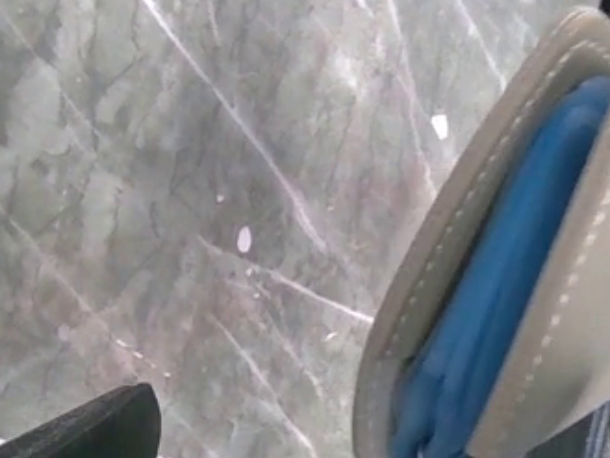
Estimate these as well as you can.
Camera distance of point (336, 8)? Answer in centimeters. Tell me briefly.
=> About 30.3 centimeters from the camera.
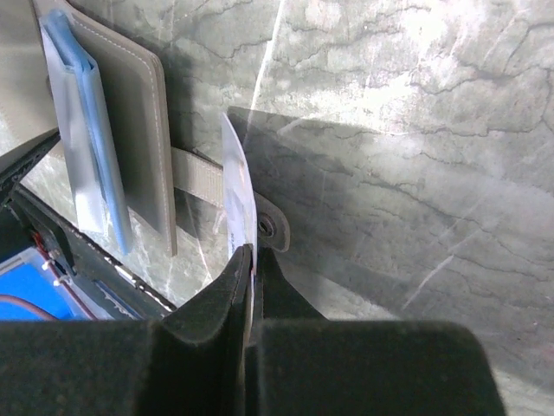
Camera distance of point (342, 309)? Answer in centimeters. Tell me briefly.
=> About 14.9 centimeters from the camera.
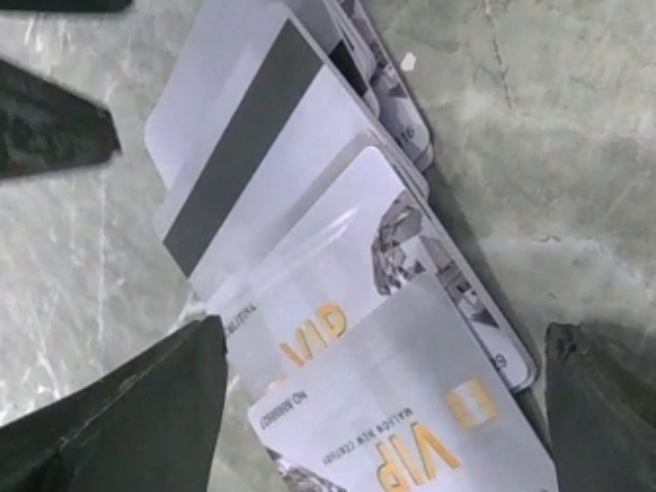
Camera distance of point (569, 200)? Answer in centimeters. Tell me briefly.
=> About 14.4 centimeters from the camera.
